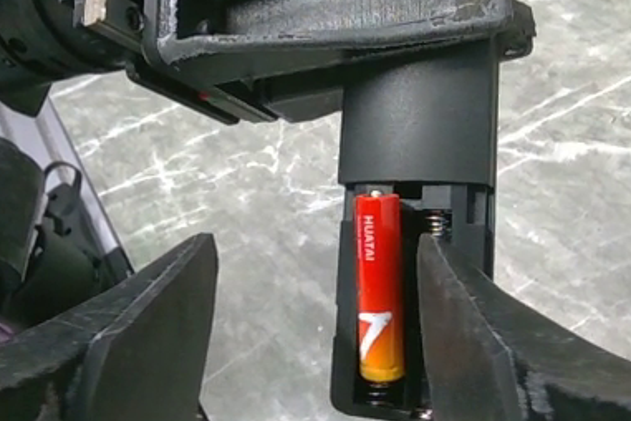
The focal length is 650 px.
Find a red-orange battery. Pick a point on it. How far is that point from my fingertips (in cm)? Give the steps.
Where the fingertips would meet: at (314, 251), depth: about 14.9 cm
Red-orange battery: at (380, 249), depth: about 14.3 cm
Ahead = object depth - fingertip depth = 14.3 - 14.9 = -0.6 cm
Right of the fingertips: about 1.5 cm
Down from the fingertips: about -0.1 cm
Total distance = sqrt(ahead^2 + right^2 + down^2) = sqrt((-0.6)^2 + 1.5^2 + (-0.1)^2) = 1.6 cm
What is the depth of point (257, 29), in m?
0.167
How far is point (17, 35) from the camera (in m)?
0.204
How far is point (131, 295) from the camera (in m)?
0.105
